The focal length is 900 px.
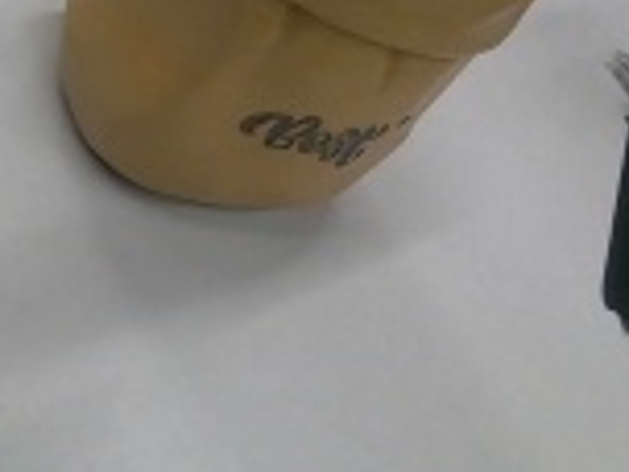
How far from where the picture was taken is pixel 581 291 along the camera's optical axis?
269 mm

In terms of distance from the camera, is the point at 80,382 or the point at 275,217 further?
the point at 275,217

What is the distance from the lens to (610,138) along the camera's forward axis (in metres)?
0.34

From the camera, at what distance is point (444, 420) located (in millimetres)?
209

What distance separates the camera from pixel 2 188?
0.564 ft

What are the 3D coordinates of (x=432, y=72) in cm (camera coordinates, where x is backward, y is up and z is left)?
(-18.0, 3.3, -2.3)

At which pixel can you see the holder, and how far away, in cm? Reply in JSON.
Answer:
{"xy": [279, 55], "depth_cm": 16.2}

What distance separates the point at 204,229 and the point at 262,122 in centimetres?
3.5

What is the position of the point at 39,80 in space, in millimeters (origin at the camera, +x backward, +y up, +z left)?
(-193, 35, 62)

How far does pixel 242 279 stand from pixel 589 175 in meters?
0.16

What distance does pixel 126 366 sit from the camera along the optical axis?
16.8 cm

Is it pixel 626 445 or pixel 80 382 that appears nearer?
pixel 80 382

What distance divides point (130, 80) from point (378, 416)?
88 millimetres

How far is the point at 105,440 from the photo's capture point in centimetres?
15.7

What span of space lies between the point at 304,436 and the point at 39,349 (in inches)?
2.21

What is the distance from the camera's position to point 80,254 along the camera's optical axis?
175 mm

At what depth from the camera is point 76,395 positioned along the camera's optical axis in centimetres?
15.8

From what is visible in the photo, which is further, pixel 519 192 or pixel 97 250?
pixel 519 192
